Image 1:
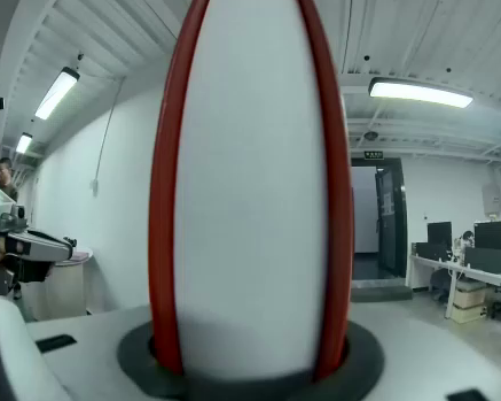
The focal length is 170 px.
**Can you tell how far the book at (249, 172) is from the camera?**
The camera is 5.0 centimetres from the book at (249, 172).

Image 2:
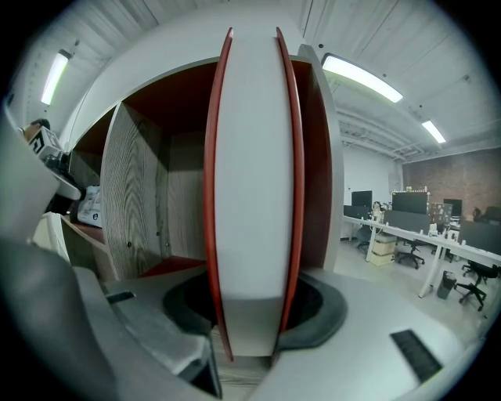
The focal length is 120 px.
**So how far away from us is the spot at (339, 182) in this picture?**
About 8.0 centimetres from the camera.

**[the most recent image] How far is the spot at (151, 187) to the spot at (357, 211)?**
Close to 303.7 centimetres.

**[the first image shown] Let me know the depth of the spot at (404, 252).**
It's 266.6 centimetres away.

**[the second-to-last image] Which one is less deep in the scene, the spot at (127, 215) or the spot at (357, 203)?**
The nearer one is the spot at (127, 215).

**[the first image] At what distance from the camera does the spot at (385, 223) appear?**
The camera is 314.3 centimetres from the spot at (385, 223).

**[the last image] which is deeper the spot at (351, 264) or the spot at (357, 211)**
The spot at (357, 211) is more distant.

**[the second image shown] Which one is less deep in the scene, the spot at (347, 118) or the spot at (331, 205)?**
The spot at (331, 205) is closer.

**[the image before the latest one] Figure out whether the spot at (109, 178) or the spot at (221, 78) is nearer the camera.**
The spot at (221, 78), I think.

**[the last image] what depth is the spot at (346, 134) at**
Maybe 235.8 centimetres.

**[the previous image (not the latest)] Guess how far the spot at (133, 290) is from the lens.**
101.4 centimetres, roughly.

